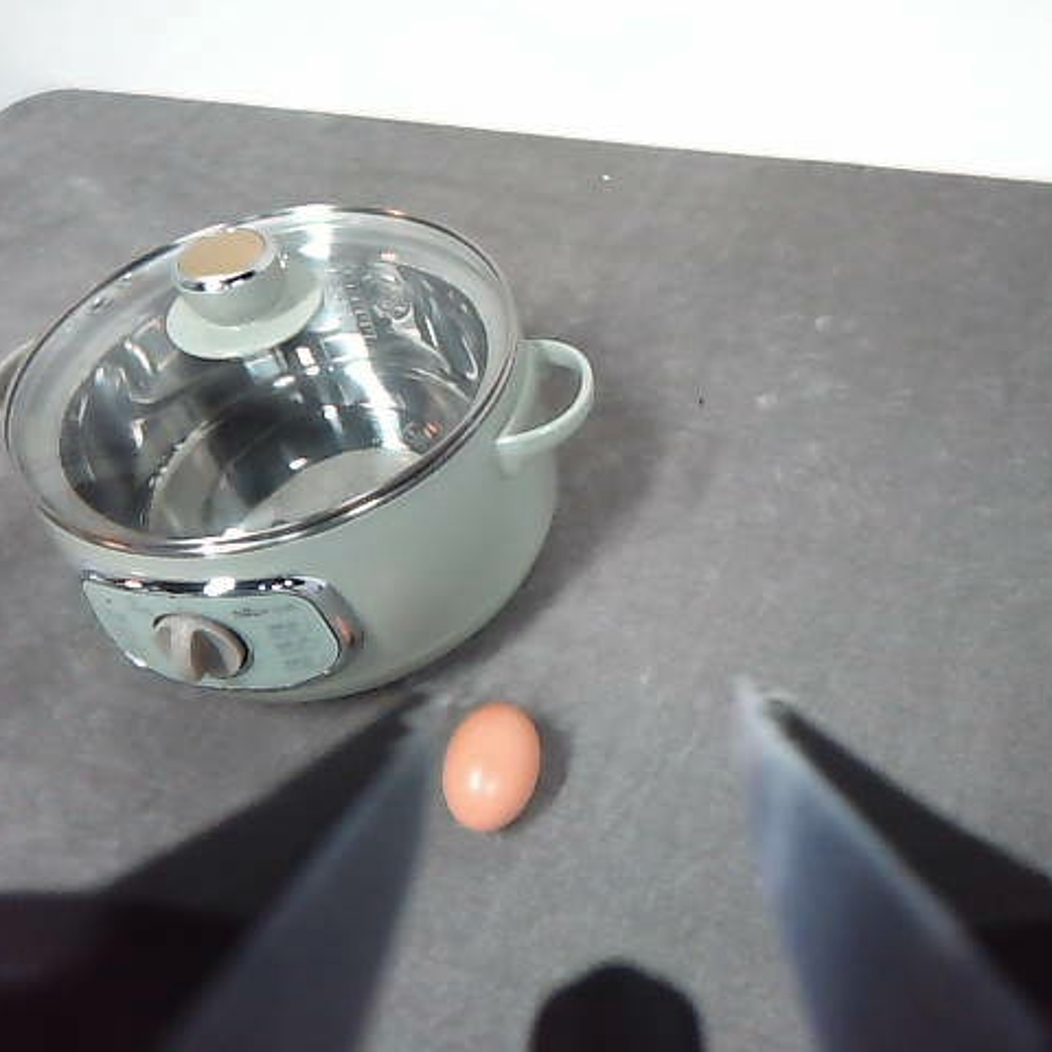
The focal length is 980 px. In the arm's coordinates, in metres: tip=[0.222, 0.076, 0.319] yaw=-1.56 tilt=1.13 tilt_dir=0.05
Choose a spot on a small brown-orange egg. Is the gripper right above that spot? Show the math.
Small brown-orange egg: at (494, 765)
Going straight down, the gripper lands: below the image
Gap right in the image: about -0.065 m
Gap up in the image: about 0.143 m
Image right, in the arm's axes = (cos(yaw), sin(yaw)) = (cos(-1.56), sin(-1.56)) = (0.011, -1.000)
Image up, in the arm's axes = (-sin(yaw), cos(yaw)) = (1.000, 0.011)
Move = gap right * image right + gap up * image up = -0.065 * (0.011, -1.000) + 0.143 * (1.000, 0.011) = (0.142, 0.067) m
Target = tip + move = (0.222, 0.076) + (0.142, 0.067) = (0.364, 0.143) m
Distance to move = sqrt(0.142^2 + 0.067^2) = 0.157 m
Lined up (within 0.02 m)? 0.157 >= 0.02, so no
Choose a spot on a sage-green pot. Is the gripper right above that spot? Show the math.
Sage-green pot: at (424, 562)
Going straight down, the gripper lands: below the image
Gap right in the image: about -0.094 m
Gap up in the image: about 0.210 m
Image right, in the arm's axes = (cos(yaw), sin(yaw)) = (cos(-1.56), sin(-1.56)) = (0.011, -1.000)
Image up, in the arm's axes = (-sin(yaw), cos(yaw)) = (1.000, 0.011)
Move = gap right * image right + gap up * image up = -0.094 * (0.011, -1.000) + 0.210 * (1.000, 0.011) = (0.209, 0.096) m
Target = tip + move = (0.222, 0.076) + (0.209, 0.096) = (0.431, 0.172) m
Distance to move = sqrt(0.209^2 + 0.096^2) = 0.230 m
Lined up (within 0.02 m)? 0.230 >= 0.02, so no
